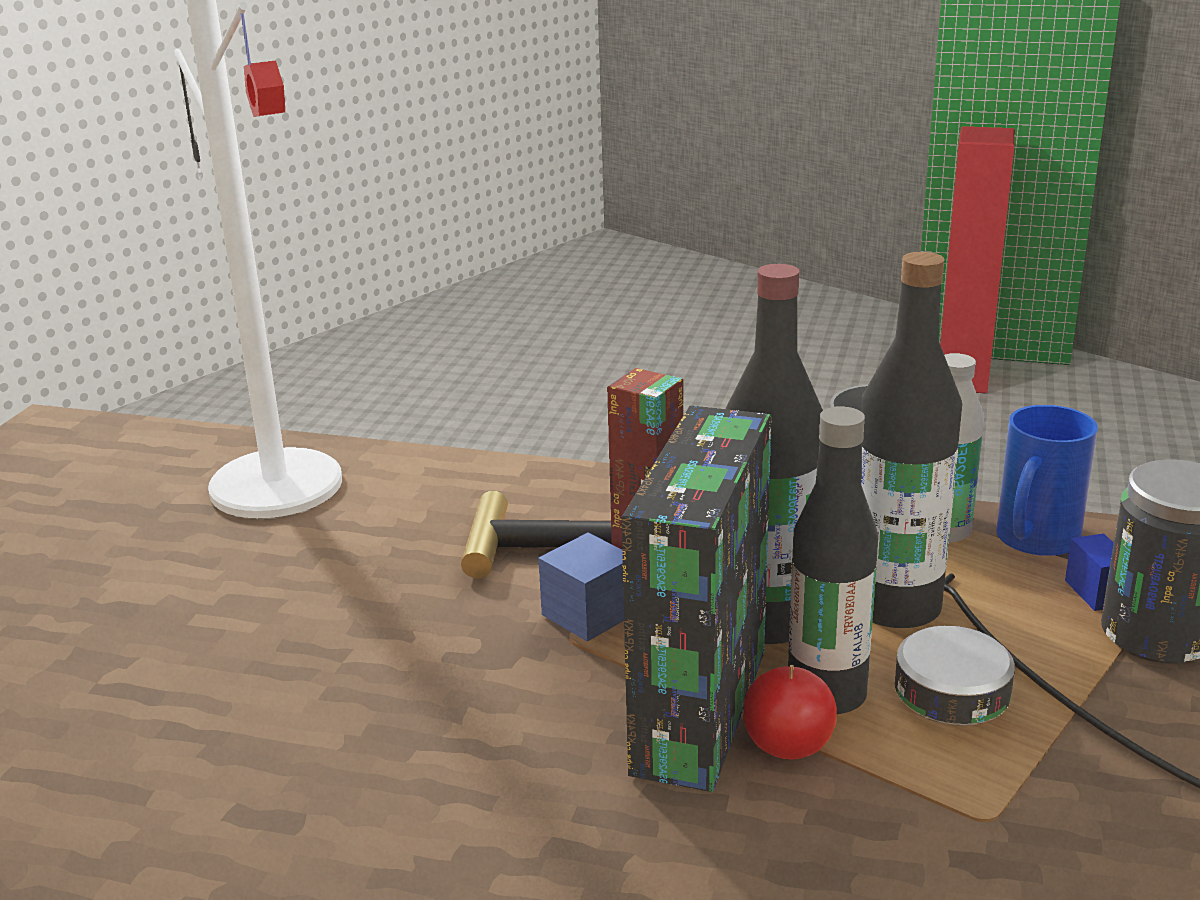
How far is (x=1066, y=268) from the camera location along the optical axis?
366.4 cm

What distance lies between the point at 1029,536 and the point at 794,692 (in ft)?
1.188

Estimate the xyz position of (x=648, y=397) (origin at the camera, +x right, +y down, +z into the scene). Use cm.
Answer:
(3.7, -4.0, 106.1)

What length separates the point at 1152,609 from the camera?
1.042 meters

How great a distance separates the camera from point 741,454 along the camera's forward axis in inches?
36.98

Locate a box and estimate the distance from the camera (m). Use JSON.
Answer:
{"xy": [695, 594], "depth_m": 0.879}

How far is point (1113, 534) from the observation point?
124.1cm

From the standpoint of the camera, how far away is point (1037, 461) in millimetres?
1161

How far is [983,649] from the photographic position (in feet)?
3.372

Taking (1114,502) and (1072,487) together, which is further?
(1114,502)

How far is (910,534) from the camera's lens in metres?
1.076

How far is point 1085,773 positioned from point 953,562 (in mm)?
276

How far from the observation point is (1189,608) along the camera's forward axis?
103.3 centimetres

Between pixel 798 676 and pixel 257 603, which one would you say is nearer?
pixel 798 676

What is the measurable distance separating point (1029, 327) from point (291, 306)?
82.71 inches

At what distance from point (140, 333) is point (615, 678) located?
2.955 meters

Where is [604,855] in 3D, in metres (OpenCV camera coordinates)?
(0.003, 0.265, 0.901)
